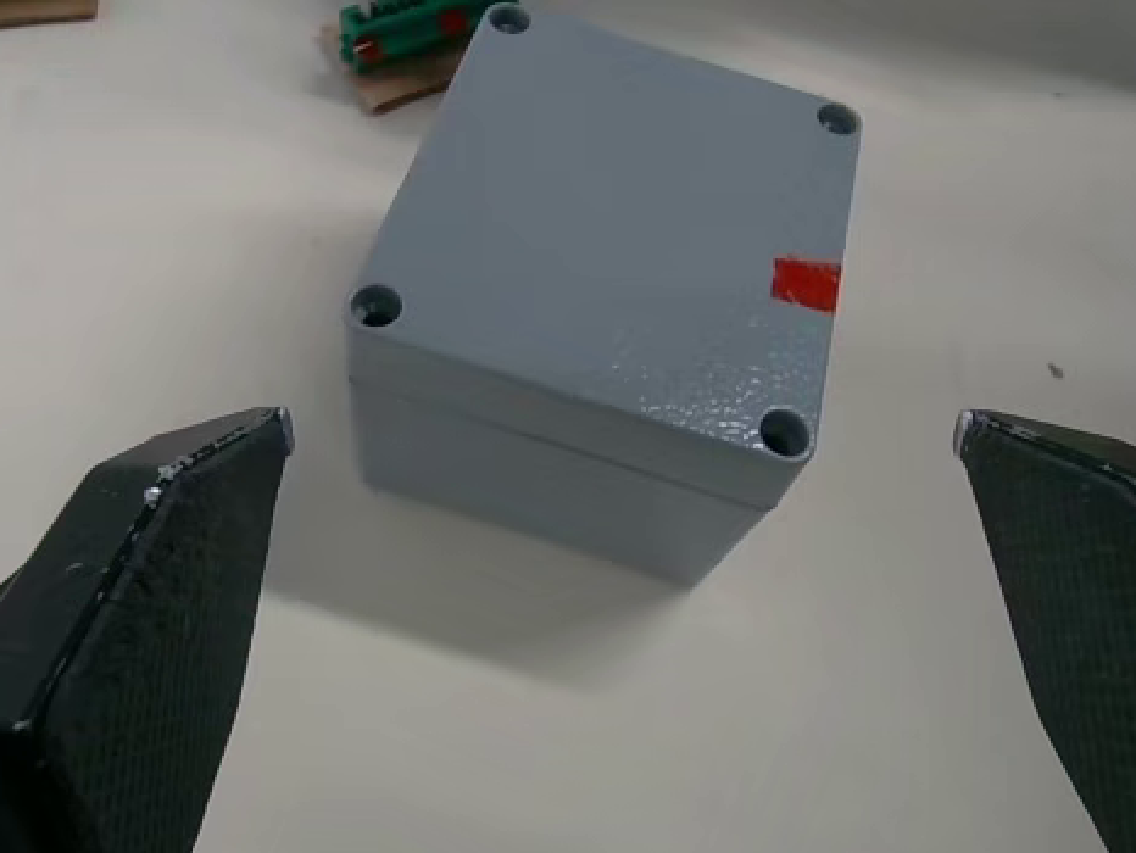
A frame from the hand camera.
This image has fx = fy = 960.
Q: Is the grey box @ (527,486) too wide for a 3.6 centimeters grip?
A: yes
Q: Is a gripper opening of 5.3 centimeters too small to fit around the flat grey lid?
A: yes
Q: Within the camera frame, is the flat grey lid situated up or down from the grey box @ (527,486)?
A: up
